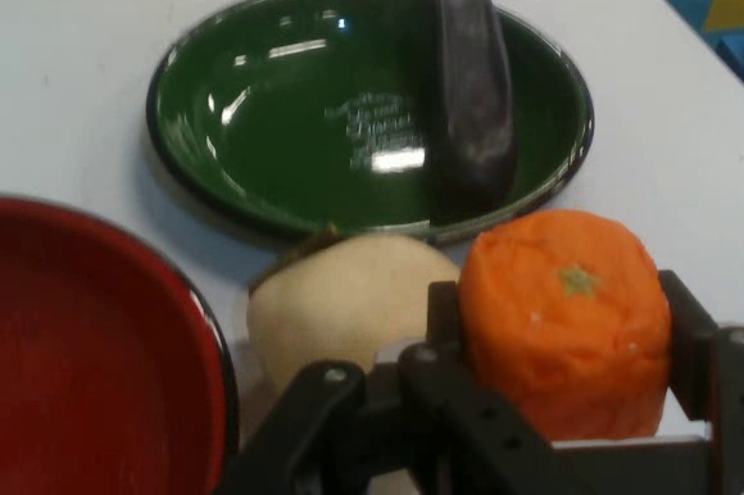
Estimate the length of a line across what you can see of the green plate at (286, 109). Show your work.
True size ≈ 22.3 cm
Edges: (148, 102), (591, 117)
Size in the image = √((591 − 148)² + (117 − 102)²) = 443 px
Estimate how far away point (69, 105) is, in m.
0.426
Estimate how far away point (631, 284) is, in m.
0.163
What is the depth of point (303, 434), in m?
0.117
